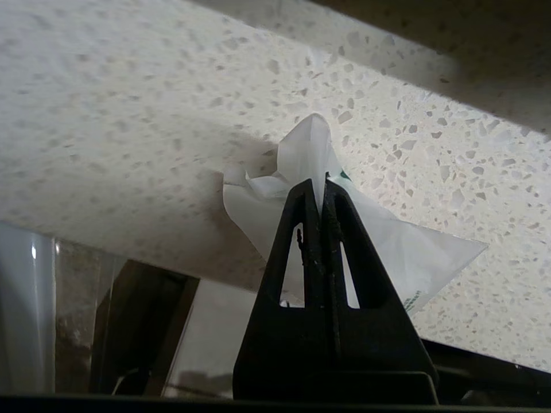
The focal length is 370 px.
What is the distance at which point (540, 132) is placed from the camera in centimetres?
13.7

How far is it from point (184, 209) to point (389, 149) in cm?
8.9

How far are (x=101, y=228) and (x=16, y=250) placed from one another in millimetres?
401

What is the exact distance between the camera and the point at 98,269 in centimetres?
52.4

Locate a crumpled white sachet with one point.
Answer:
(423, 253)

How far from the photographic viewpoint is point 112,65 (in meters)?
0.133

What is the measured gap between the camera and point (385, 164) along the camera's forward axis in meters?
0.147

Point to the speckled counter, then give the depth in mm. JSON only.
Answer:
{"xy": [91, 115], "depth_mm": 143}

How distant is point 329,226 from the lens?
0.352ft

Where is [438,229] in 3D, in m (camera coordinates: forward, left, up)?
(0.161, -0.071, -0.010)

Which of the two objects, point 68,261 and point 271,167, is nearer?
point 271,167

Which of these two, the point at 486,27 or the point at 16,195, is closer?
the point at 486,27

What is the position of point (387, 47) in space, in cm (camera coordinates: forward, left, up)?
(12.5, -3.8, 5.4)

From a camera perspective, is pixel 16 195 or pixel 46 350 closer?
pixel 16 195

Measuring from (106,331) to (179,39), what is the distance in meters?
0.654

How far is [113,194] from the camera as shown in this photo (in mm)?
161

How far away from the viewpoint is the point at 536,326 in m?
0.189

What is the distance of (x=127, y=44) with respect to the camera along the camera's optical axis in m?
0.129

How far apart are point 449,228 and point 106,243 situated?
0.512 ft
